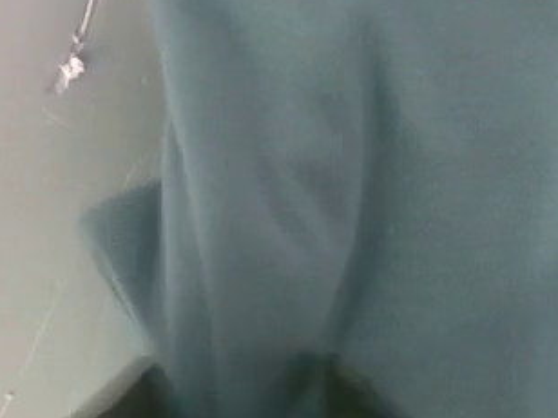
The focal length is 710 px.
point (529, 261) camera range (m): 0.165
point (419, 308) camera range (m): 0.165
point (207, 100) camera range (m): 0.163
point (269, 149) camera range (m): 0.162
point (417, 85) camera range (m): 0.171
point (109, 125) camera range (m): 0.190
